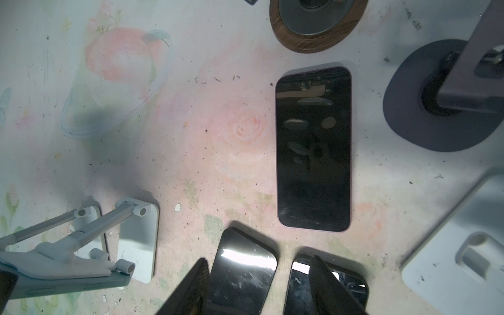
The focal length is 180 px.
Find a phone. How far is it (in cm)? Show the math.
Location: (314, 94)
Edge pixels: (276, 149), (350, 149)
Span in pixels = 350 - 276 = 74 px
True span: about 6.9 cm
Depth = focal length * true span / span in pixels = 180 * 6.9 / 74 = 16.8 cm
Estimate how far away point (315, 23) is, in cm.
17.1
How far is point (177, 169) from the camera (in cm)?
24.2
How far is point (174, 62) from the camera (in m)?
0.24
